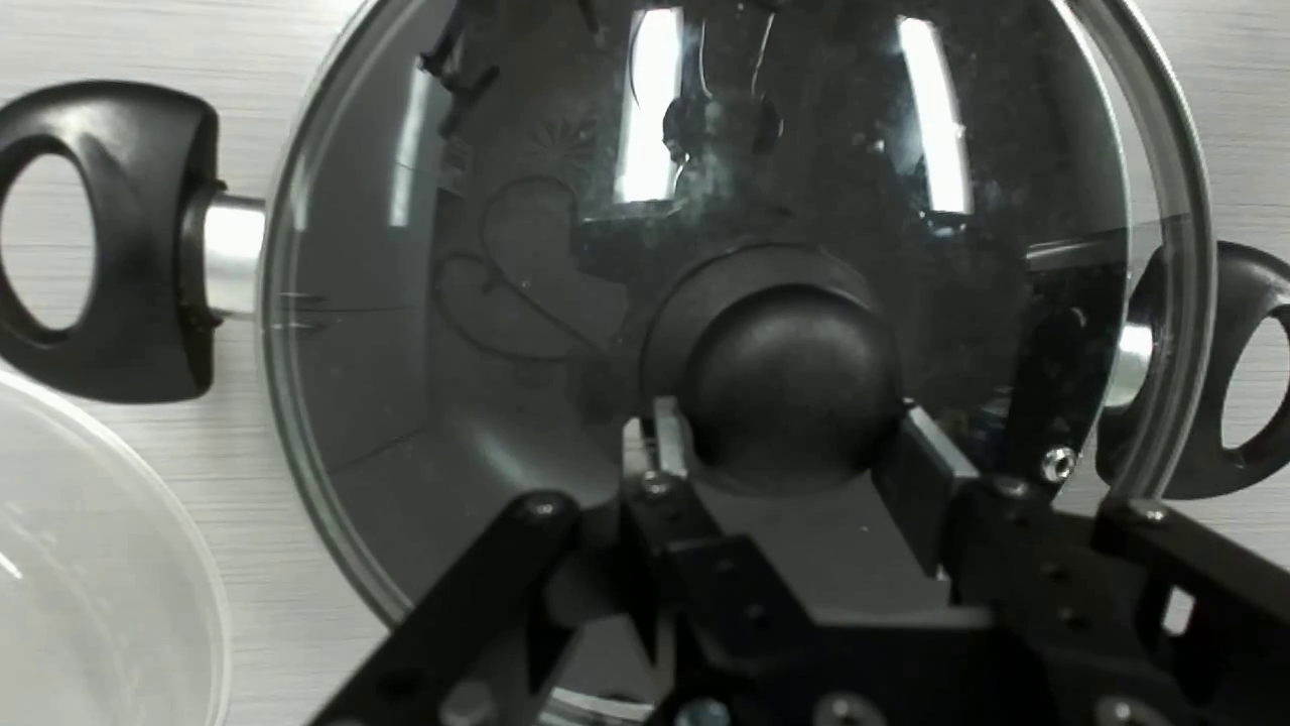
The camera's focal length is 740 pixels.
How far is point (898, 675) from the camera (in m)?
0.09
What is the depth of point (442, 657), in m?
0.09
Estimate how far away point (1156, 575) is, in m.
0.11
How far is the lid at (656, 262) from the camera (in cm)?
19.8
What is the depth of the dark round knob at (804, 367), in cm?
15.7
